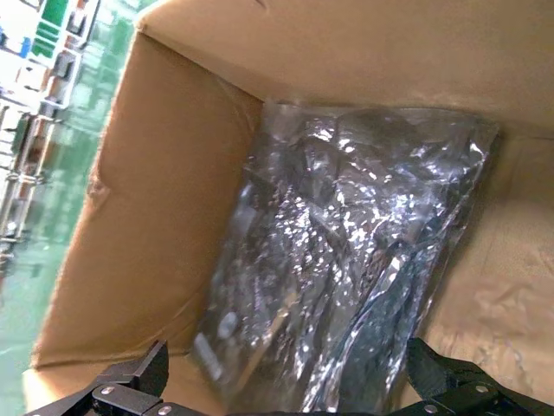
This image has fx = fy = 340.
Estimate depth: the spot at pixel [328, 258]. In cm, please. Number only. 20.8
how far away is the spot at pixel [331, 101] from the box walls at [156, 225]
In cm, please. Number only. 15.3
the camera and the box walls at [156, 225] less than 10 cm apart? nope
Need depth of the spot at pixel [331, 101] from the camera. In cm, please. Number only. 22.9
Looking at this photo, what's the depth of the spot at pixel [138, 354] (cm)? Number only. 26.5
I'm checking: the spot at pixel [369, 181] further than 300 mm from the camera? nope
